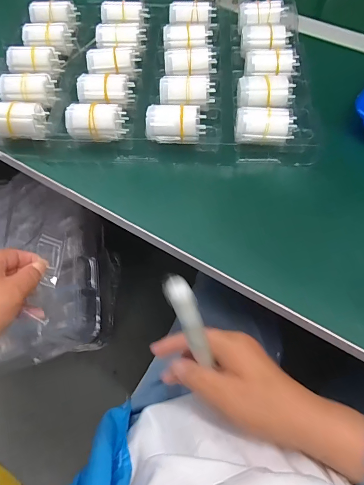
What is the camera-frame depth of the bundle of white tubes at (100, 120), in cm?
36.4
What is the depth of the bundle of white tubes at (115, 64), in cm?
41.4
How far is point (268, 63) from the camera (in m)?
0.390
